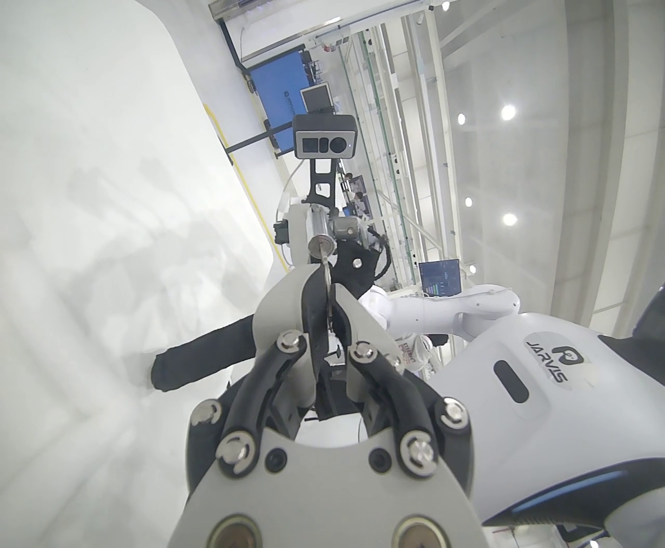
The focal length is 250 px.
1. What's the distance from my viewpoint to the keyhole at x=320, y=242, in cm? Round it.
16 centimetres or so.
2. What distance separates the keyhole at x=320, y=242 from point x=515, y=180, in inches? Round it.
173 inches
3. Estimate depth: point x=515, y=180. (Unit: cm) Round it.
Close to 335 centimetres.
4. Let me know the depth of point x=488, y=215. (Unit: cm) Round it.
I'd estimate 399 centimetres.
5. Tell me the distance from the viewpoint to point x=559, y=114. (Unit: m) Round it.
Its depth is about 2.52 metres.
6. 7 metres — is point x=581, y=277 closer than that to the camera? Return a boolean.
True
